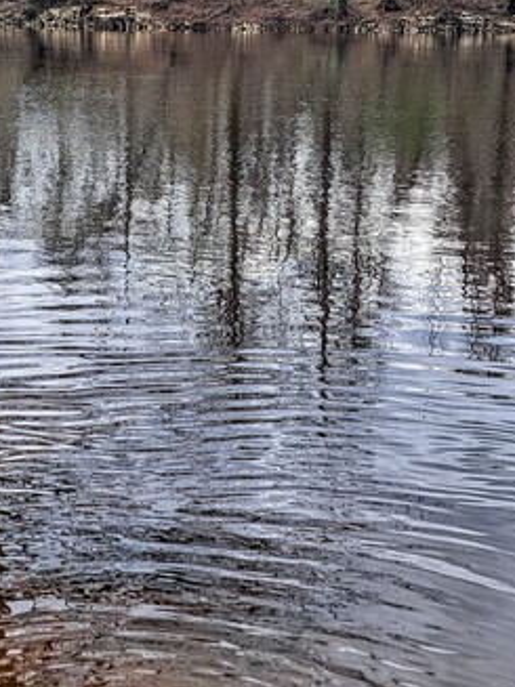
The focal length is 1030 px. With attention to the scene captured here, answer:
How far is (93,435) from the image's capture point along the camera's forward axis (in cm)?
634

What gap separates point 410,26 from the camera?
41.0 metres

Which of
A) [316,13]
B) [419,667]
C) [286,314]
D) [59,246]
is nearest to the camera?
[419,667]

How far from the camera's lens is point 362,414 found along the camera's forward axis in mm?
6921

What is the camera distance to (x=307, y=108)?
71.0ft

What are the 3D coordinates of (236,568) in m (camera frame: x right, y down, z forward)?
(-0.11, 1.01, 4.90)

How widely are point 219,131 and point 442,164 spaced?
4559 mm

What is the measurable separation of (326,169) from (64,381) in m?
9.16

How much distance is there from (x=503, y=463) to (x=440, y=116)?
15.5 metres

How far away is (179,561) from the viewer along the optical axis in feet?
16.1

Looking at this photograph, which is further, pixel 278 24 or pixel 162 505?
pixel 278 24

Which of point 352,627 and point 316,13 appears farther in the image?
point 316,13

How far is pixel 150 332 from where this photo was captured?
8.35 metres

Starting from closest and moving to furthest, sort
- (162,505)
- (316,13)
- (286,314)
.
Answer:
(162,505) < (286,314) < (316,13)

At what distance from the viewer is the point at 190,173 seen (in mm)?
15155

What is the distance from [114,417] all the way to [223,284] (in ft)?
11.3

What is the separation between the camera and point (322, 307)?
9.24m

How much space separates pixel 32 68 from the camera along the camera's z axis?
28361mm

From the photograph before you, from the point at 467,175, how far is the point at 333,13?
1113 inches

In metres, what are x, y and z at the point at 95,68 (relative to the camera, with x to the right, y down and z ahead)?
(-4.66, -7.94, 28.70)

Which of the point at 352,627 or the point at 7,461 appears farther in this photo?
the point at 7,461

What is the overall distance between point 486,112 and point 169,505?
17.7 meters

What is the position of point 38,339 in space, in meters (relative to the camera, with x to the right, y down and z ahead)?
(-1.74, -0.04, 8.11)
